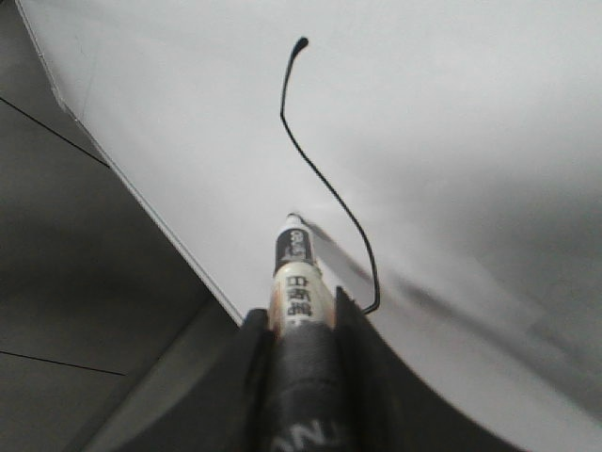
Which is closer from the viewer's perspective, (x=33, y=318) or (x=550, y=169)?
(x=550, y=169)

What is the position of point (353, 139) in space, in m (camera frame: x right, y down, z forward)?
(0.018, -0.024, 0.147)

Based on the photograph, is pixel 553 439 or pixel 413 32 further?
pixel 553 439

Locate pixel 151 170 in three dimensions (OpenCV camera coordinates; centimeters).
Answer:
(-12.6, -3.8, 39.9)

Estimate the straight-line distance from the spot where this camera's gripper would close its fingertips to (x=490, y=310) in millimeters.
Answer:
53

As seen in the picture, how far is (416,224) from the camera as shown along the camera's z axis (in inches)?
5.51

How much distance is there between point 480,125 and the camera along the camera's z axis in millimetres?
108

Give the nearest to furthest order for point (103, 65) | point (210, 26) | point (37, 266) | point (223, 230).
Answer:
point (210, 26) → point (223, 230) → point (103, 65) → point (37, 266)

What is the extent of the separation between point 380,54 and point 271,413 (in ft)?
0.305

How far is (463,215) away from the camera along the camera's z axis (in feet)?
0.405

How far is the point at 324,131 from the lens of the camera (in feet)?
0.516

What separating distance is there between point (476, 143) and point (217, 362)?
0.076 meters

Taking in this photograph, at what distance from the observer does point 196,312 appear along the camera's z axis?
1260 millimetres

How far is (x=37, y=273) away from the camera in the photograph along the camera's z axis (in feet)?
2.909

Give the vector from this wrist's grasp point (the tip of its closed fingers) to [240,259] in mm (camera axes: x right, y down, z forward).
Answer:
(-40, -4, 181)

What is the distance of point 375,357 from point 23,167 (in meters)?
0.843

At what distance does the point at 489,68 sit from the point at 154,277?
3.547 ft

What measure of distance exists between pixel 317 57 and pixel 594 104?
8.1cm

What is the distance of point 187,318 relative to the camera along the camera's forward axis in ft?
4.122

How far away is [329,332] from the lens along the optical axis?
0.318 feet

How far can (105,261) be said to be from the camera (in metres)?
0.978

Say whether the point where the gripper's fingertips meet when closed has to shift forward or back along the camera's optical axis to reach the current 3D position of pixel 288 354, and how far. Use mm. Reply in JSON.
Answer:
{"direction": "back", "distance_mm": 28}

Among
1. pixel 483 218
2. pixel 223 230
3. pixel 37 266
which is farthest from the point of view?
pixel 37 266

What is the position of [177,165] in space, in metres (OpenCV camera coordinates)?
(-0.083, -0.034, 0.318)

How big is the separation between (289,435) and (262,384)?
17 mm

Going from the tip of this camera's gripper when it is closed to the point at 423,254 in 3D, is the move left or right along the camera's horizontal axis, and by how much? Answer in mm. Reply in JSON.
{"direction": "right", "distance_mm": 36}

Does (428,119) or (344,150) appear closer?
(428,119)
